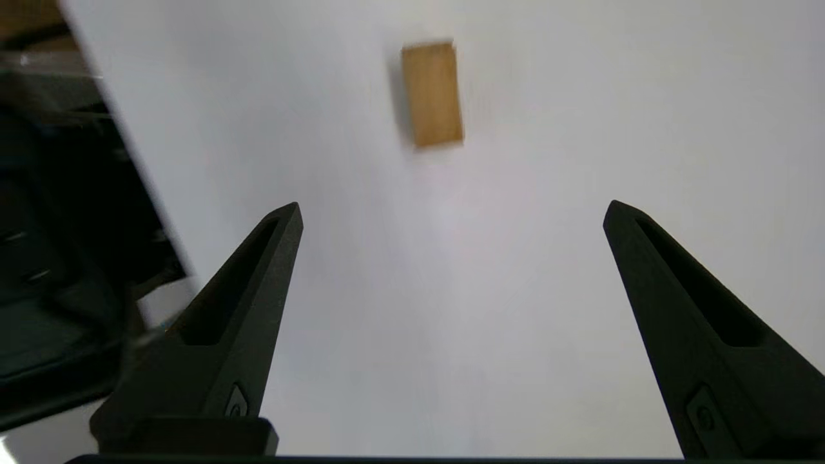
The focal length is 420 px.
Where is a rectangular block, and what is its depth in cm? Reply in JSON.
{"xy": [428, 60], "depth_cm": 26.9}
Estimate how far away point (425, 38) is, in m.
0.304
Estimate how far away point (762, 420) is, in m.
0.067
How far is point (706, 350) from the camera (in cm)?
8.1
